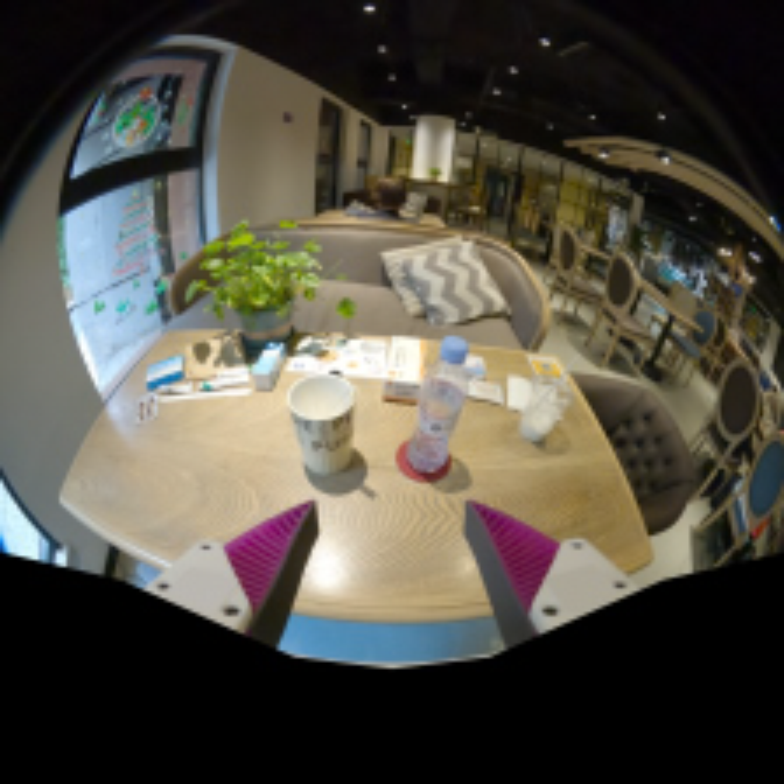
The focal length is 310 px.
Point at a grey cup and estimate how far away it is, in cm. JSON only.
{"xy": [323, 425], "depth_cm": 36.6}
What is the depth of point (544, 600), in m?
0.06
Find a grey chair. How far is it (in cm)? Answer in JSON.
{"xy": [645, 439], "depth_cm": 74.2}
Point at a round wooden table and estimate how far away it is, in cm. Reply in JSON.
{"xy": [386, 526], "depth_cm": 39.3}
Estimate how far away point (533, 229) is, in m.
5.20
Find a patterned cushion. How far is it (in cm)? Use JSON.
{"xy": [446, 281], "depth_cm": 130.1}
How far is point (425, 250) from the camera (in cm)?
138.4
